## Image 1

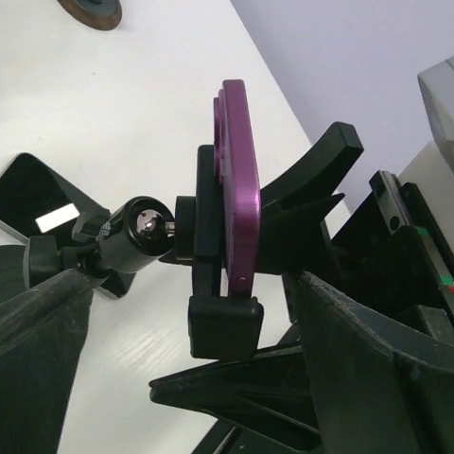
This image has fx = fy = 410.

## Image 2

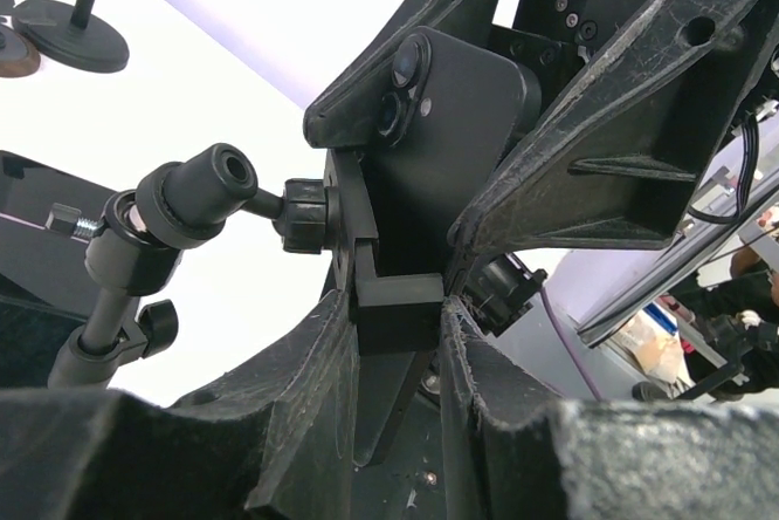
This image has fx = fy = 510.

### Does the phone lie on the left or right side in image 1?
left

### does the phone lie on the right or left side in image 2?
left

